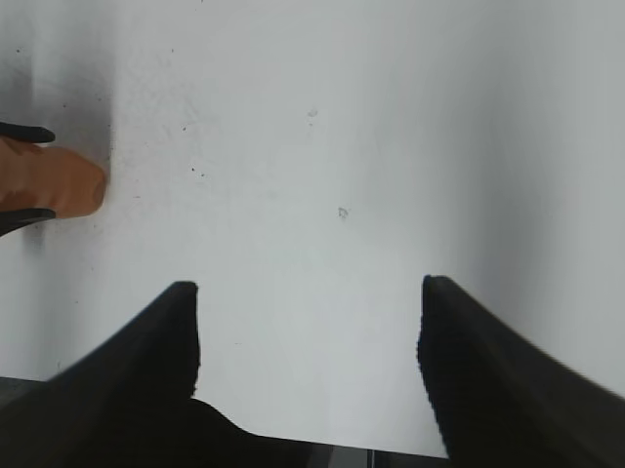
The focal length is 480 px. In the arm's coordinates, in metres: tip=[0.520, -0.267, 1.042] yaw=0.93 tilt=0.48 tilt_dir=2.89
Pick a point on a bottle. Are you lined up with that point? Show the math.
Bottle: at (49, 181)
Going straight down, the gripper lands at: (368, 252)
Offset right in the image ≈ -0.233 m
Offset up in the image ≈ 0.055 m
Image right, in the arm's axes = (cos(yaw), sin(yaw)) = (cos(0.93), sin(0.93)) = (0.598, 0.802)
Image up, in the arm's axes = (-sin(yaw), cos(yaw)) = (-0.802, 0.598)
Move = offset right × image right + offset up × image up = -0.233 × (0.598, 0.802) + 0.055 × (-0.802, 0.598) = (-0.183, -0.154) m
Goal = tip + move = (0.520, -0.267) + (-0.183, -0.154) = (0.337, -0.421) m
Length of the move = √((-0.183)² + (-0.154)²) = 0.239 m
Lined up (within 0.02 m)? 0.239 ≥ 0.02, so no
